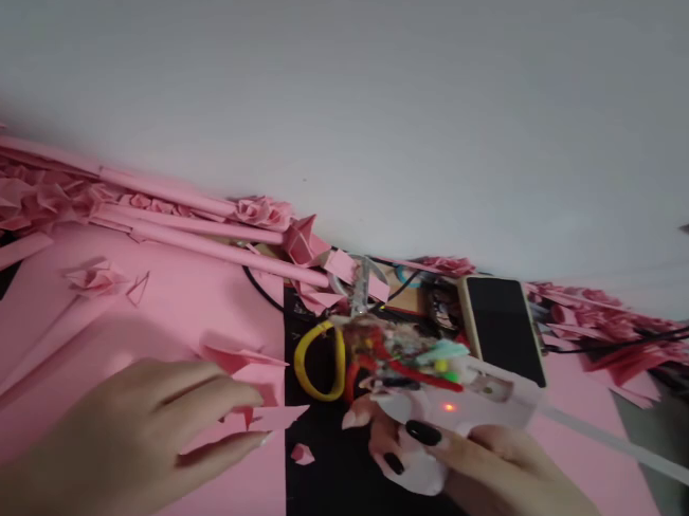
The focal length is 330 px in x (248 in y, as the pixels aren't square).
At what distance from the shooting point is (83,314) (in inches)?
7.39

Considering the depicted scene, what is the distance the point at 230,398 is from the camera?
138 mm

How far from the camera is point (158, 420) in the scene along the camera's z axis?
0.112 meters

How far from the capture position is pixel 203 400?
129 millimetres

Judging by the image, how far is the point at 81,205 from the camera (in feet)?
0.663

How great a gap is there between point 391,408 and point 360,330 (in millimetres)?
68

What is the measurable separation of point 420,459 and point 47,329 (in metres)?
0.252

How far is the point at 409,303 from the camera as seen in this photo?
18.13 inches

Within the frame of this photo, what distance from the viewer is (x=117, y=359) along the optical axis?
18.5 cm

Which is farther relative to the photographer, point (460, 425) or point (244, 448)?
point (460, 425)

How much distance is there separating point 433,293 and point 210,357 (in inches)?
12.45

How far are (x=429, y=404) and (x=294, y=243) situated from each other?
8.28 inches

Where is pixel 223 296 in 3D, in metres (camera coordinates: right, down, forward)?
(-0.105, 0.045, 0.278)

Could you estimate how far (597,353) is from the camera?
23.41 inches

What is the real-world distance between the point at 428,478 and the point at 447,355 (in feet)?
0.336

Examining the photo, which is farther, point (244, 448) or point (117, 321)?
point (117, 321)

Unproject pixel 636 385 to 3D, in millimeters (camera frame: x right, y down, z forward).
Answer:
(375, 239, 586)

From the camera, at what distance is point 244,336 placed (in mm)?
264

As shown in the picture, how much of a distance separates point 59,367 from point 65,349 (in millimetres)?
15

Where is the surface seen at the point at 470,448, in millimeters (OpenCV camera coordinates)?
(59, 125, 180)
